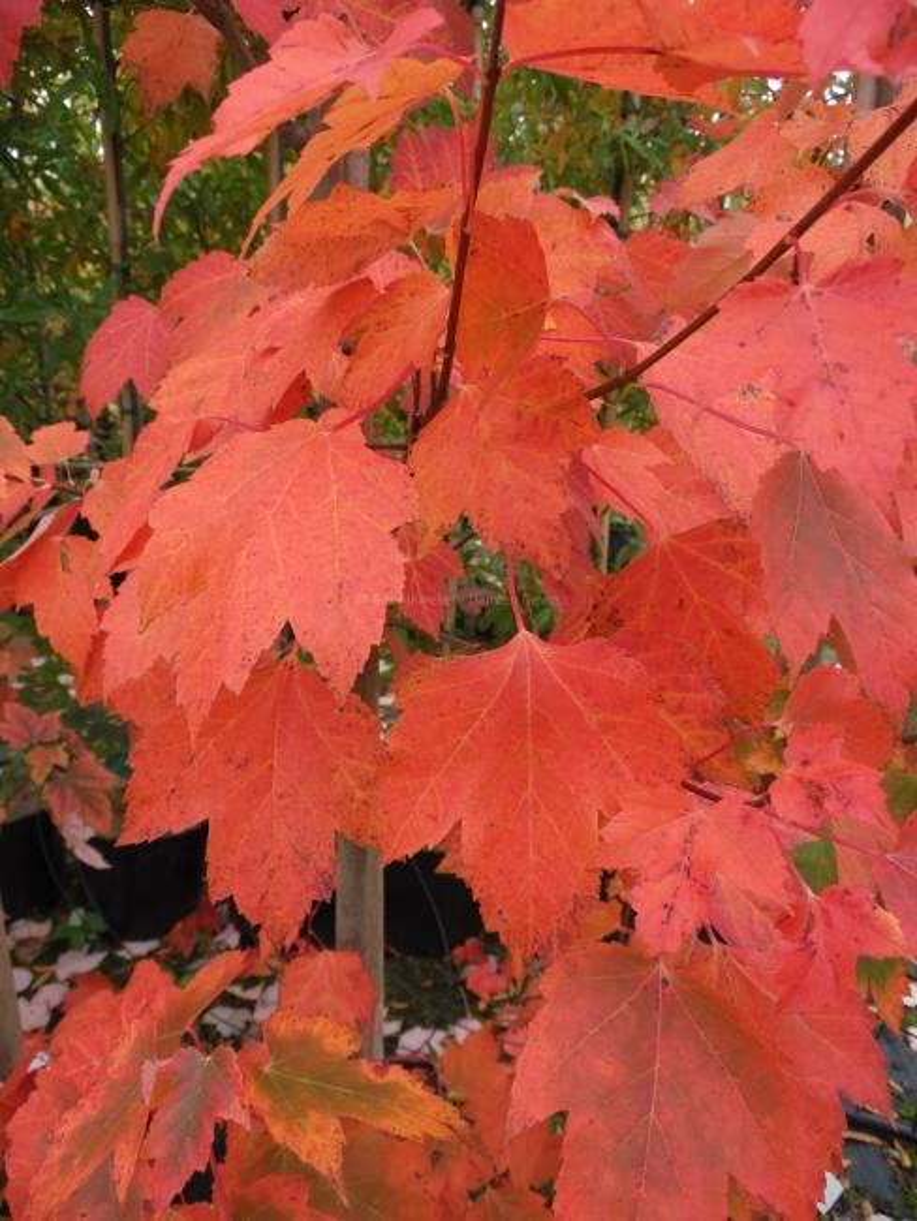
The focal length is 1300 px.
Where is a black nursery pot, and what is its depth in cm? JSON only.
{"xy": [418, 910], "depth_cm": 135.9}
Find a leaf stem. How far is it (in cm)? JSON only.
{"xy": [513, 592], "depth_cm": 51.3}
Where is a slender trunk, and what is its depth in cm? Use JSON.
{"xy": [361, 859], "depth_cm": 68.5}
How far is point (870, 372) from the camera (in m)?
0.408
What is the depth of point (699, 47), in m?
0.383
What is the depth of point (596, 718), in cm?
49.2
